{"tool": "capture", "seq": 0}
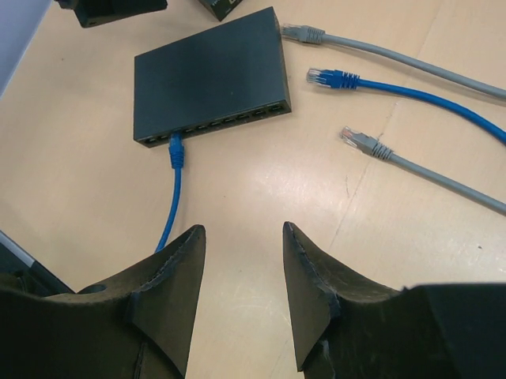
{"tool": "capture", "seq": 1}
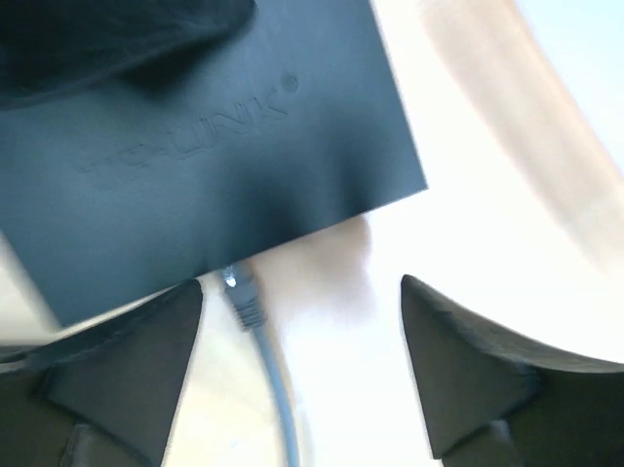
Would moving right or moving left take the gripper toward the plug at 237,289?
left
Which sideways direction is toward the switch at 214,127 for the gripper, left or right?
left
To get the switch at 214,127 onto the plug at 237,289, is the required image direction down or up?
down
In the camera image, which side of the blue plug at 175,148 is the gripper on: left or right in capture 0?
right
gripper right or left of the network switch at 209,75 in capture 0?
right
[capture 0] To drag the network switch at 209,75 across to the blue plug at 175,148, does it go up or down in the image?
down
